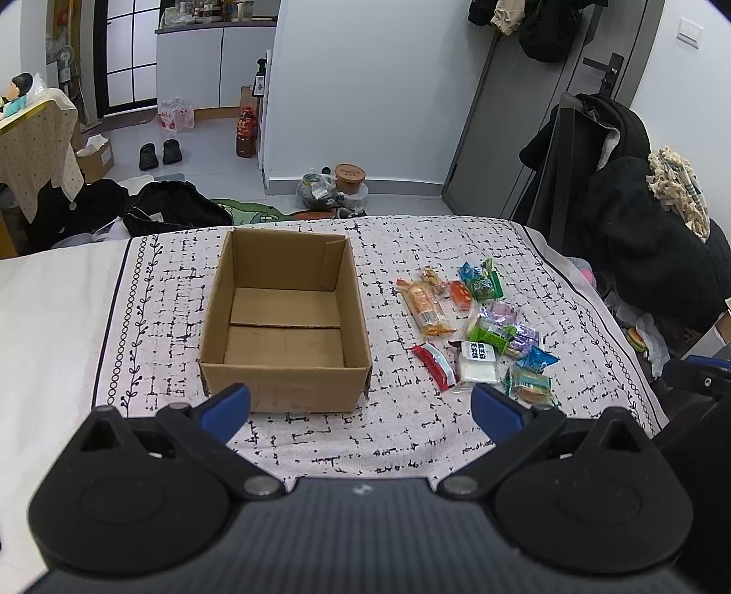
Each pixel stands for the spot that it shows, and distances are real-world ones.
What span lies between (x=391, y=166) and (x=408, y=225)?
1097mm

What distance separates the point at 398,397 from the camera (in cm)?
38.9

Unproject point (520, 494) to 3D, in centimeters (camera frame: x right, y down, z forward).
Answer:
(3.0, 3.6, 5.2)

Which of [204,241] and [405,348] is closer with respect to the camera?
[405,348]

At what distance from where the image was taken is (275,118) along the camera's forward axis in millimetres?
1278

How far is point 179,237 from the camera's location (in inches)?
20.08

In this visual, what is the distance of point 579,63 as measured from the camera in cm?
78.7

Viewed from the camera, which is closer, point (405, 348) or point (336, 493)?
point (336, 493)

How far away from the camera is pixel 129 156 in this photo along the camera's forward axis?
5.230 ft

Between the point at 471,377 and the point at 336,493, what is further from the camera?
the point at 471,377

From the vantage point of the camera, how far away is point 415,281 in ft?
1.660

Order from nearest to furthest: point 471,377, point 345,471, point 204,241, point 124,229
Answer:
point 345,471 → point 471,377 → point 204,241 → point 124,229

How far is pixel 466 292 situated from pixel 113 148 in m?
2.415

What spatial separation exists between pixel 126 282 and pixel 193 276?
0.116 m

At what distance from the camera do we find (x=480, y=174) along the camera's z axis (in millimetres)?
1454

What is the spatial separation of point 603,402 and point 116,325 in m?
0.717

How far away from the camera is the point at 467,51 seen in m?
1.171

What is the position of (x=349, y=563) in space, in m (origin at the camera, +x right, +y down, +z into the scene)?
(-0.002, 0.039, 0.040)

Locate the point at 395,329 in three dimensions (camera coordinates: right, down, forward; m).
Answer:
(0.047, 0.033, 0.466)

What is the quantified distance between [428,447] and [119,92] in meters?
3.376

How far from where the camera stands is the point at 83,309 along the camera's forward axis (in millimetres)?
382

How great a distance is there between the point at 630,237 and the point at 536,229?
0.247 metres

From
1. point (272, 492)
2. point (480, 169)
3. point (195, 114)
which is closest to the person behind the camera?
point (272, 492)
